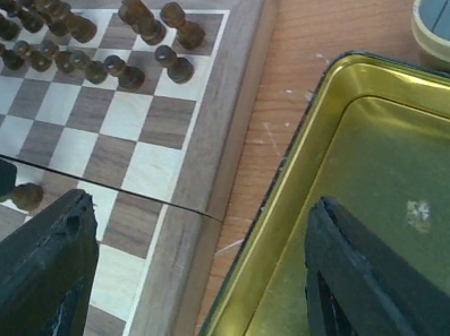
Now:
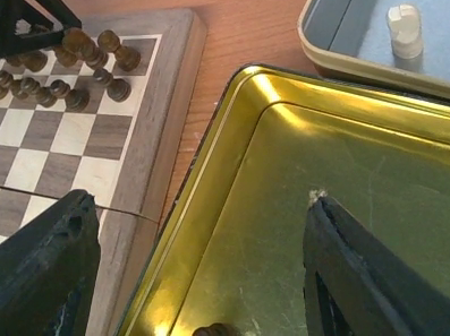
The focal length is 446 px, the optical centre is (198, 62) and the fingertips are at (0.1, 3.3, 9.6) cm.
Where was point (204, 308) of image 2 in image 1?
[279, 324]
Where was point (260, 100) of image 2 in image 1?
[349, 92]
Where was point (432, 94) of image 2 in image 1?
out of view
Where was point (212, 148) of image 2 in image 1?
[301, 146]
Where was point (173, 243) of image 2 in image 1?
[254, 253]
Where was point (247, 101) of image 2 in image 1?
[337, 92]
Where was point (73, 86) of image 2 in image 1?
[127, 62]
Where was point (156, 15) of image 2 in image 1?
out of view
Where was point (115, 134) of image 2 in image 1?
[175, 119]
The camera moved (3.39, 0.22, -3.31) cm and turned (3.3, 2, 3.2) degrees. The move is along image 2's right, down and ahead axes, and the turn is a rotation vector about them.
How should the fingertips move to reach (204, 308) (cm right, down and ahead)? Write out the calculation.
In image 1: (279, 324)
Lens distortion: small
Without the rotation = (279, 324) rotated by (-3.3, -2, -3.2) degrees = (281, 353)
Disparity in x = 281 - 204 = 77 px
Pixels from centre = 281 - 198 = 83 px
Depth = (focal length * move right - pixels from centre * move ahead) / disparity = (446 * 3.39 - 83 * (-3.31)) / 77 = (1511.94 - (-274.73)) / 77 = 1786.67 / 77 = 23.2 cm
Right of the camera ~ 0.3 cm
Down from the camera ~ 13.0 cm
From the fingertips = (right, down, depth) - fingertips = (0.3, 13.0, 23.2) - (0.1, 3.3, 9.6) = (0.2, 9.7, 13.6) cm
If I closed now, would that point be between the fingertips? no
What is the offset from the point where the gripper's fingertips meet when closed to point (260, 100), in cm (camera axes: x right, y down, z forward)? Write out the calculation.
In image 1: (349, 92)
Lens distortion: small
Without the rotation = (349, 92) rotated by (-3.3, -2, -3.2) degrees = (335, 109)
Disparity in x = 335 - 260 = 75 px
Pixels from centre = 335 - 198 = 137 px
Depth = (focal length * move right - pixels from centre * move ahead) / disparity = (446 * 3.39 - 137 * (-3.31)) / 75 = (1511.94 - (-453.47)) / 75 = 1965.41 / 75 = 26.2 cm
Right of the camera = (x - centre x) * depth / focal length = (260 - 198) * 26.2 / 446 = 3.6 cm
Down from the camera = (y - centre y) * depth / focal length = (100 - 62) * 26.2 / 446 = 2.2 cm
From the fingertips = (right, down, depth) - fingertips = (3.6, 2.2, 26.2) - (0.1, 3.3, 9.6) = (3.5, -1.1, 16.6) cm
If I closed now, would that point be between the fingertips? no
